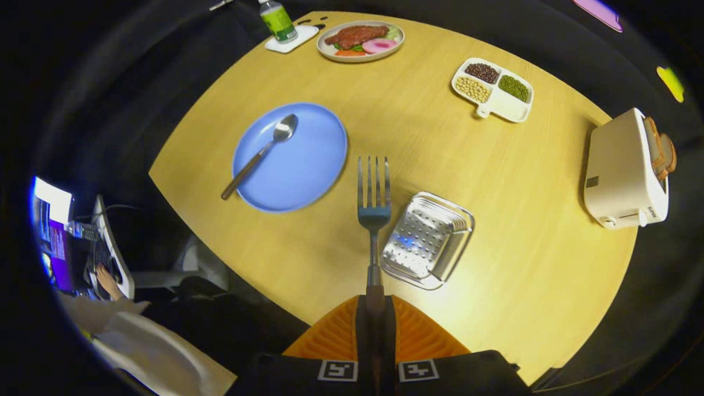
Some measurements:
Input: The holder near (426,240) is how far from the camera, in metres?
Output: 0.290 metres.
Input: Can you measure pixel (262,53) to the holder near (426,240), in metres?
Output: I'd say 0.678 metres.
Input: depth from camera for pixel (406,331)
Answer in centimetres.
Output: 9.1 centimetres.
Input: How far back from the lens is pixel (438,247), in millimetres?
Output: Pixel (438,247) sits about 286 millimetres away.
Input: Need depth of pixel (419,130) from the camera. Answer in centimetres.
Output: Pixel (419,130) sits about 35.4 centimetres away.
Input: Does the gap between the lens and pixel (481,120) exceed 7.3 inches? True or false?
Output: True.
